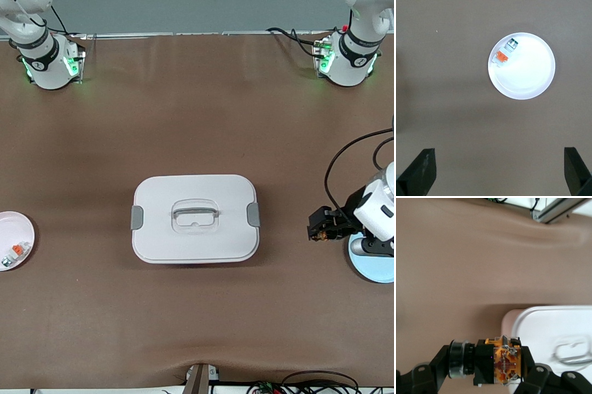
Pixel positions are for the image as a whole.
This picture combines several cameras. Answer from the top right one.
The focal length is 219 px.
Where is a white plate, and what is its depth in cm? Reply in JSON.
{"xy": [527, 74], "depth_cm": 61.6}
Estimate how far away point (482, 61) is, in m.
0.619
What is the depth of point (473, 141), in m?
0.640
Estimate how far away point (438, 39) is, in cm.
61.6
